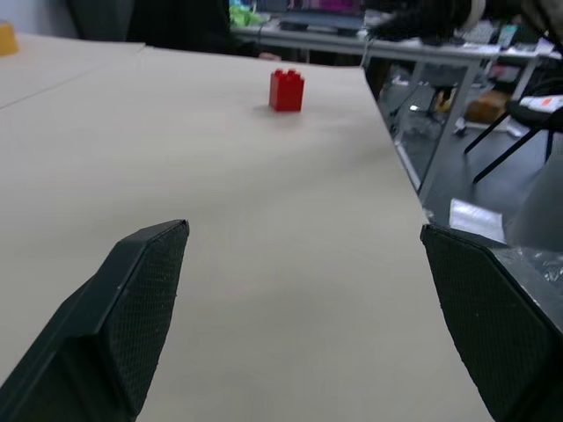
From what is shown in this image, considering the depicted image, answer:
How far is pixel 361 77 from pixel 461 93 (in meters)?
0.78

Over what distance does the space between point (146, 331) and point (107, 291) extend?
0.01m

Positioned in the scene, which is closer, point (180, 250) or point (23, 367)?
point (23, 367)

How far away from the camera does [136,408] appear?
6.7 cm

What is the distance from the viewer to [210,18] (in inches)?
36.97

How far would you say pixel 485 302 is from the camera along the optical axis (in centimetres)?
7.1

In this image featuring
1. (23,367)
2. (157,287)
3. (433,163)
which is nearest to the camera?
(23,367)

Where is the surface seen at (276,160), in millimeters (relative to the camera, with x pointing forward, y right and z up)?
(312, -4, 47)

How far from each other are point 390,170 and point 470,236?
0.769 ft

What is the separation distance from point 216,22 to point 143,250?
1042mm

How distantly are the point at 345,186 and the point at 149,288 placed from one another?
22.6 cm

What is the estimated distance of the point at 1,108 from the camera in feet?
1.23

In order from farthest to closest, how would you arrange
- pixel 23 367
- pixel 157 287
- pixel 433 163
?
pixel 433 163 → pixel 157 287 → pixel 23 367

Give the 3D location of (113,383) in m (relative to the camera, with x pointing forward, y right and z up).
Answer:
(0.062, -0.030, -0.031)

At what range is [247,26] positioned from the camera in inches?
43.24

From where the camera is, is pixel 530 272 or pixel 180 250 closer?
pixel 530 272

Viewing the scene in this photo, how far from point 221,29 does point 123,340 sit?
1.06 metres

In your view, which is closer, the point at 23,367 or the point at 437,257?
the point at 23,367

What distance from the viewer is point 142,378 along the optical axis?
0.07m

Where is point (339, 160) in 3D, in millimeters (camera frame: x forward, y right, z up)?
(320, 53, 48)

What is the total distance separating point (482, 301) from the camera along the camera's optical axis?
7.2cm

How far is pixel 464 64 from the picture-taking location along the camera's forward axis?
1.15 meters

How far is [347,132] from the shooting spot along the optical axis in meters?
0.38
